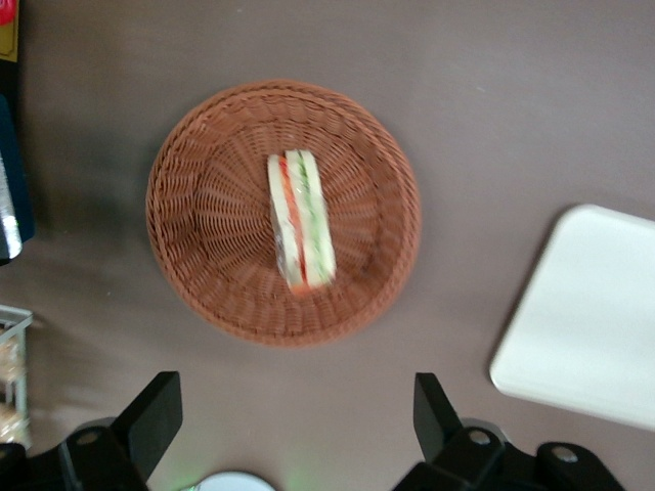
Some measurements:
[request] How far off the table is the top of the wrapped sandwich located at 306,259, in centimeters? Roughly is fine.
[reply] 12
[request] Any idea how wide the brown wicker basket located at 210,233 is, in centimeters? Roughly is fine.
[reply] 29
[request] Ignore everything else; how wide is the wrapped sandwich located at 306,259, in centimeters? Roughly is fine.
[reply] 6
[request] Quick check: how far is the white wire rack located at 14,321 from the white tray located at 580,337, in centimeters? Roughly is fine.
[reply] 74
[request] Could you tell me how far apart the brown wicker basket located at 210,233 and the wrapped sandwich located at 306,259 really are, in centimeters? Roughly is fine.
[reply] 16
